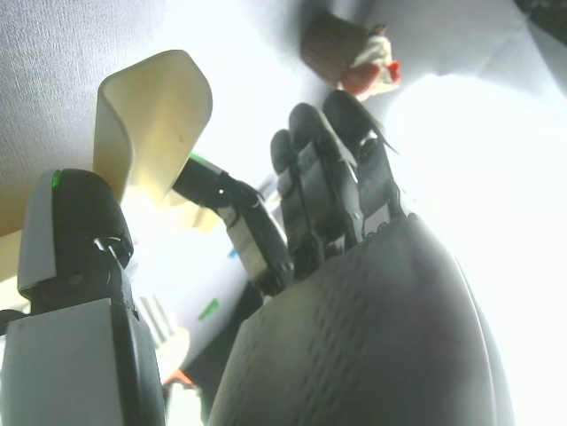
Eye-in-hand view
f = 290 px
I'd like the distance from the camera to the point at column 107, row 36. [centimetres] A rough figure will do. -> 12 centimetres.
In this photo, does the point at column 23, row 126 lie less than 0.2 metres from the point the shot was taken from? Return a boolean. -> True
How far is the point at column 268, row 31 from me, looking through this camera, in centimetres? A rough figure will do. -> 19 centimetres.
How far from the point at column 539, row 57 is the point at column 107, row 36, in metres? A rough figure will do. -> 0.29 metres.
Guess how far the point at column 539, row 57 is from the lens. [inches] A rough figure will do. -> 9 inches.
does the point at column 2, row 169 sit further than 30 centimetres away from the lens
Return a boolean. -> False
